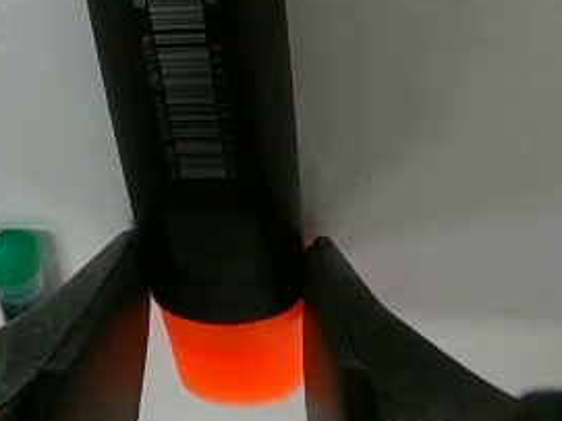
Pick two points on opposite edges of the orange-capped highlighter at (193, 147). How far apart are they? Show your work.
Physical size ~ 2.5 cm
Edges: (121, 155), (294, 138)
Apparent size = sqrt((294 - 121)**2 + (155 - 138)**2) = 174 px
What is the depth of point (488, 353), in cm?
18.1
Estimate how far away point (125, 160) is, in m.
0.120
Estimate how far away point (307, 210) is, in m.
0.143
